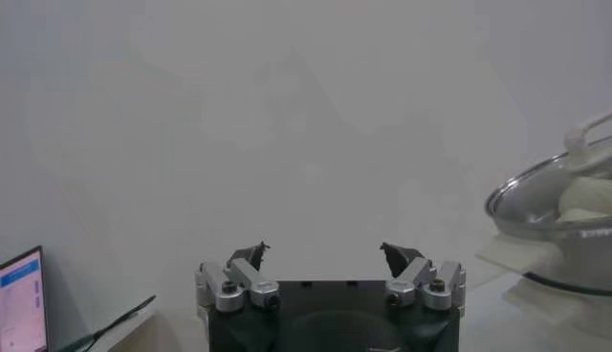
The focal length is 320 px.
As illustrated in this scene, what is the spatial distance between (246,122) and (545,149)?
0.60 meters

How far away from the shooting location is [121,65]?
24.13 inches

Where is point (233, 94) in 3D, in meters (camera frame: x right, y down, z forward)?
(-0.147, -0.166, 0.627)

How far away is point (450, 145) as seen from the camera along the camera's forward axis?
0.64 metres

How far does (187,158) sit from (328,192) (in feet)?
0.96

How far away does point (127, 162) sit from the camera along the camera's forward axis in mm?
635

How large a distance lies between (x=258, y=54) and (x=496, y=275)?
2.196 ft

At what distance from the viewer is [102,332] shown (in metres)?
0.62

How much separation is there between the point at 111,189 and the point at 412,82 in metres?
0.65

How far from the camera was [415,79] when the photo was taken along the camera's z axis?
62.7cm

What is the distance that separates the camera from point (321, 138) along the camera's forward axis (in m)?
0.64

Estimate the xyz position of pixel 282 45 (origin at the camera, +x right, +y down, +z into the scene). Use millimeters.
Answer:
(-49, -261, 622)

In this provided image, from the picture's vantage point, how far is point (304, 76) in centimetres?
62.8

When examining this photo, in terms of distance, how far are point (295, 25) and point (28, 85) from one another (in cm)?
53.7

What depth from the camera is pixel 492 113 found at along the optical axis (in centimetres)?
62.7

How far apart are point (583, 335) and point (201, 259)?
604 millimetres

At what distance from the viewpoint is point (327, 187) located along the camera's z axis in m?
0.65

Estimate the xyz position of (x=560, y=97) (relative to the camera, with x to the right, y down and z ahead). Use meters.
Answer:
(0.501, -0.158, 0.615)
